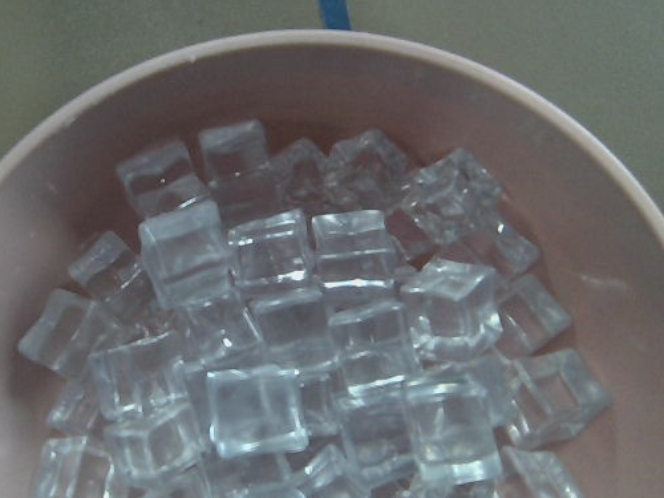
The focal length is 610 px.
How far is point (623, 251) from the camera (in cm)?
15.5
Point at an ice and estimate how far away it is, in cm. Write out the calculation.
Position in the image: (561, 396)
Opposite edges: (541, 356), (565, 438)
Size in the image = √((565 - 541)² + (438 - 356)²) = 85 px
Actual size ≈ 2.6 cm
Distance from the camera = focal length · actual size / size in the image = 610 · 2.6 / 85 = 18.7 cm
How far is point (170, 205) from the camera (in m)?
0.181
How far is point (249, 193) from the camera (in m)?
0.185
